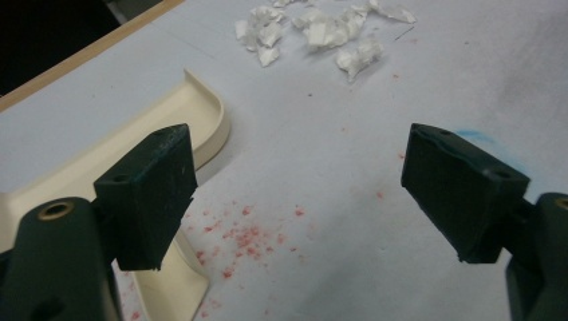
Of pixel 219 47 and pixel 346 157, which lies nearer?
pixel 346 157

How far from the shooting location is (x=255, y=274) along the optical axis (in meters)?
0.152

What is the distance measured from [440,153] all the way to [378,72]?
149 millimetres

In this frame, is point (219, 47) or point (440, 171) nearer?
point (440, 171)

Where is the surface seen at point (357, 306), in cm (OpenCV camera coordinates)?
(3.3, 6.7, 13.3)

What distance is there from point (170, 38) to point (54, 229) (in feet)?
1.049

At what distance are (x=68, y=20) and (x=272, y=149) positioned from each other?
5.423 ft

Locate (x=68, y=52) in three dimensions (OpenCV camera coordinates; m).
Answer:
(-1.071, -0.539, 1.435)

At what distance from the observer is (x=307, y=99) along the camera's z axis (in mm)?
221

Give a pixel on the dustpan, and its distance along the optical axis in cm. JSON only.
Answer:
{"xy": [201, 109], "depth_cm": 24.0}

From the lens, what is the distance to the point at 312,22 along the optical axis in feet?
0.900

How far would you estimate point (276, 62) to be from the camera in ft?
0.846

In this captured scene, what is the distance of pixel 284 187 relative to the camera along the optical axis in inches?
7.06

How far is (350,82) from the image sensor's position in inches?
8.70

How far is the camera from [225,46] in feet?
0.963

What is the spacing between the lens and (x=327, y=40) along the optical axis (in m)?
0.248

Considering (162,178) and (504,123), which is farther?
(504,123)

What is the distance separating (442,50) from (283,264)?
19.4cm
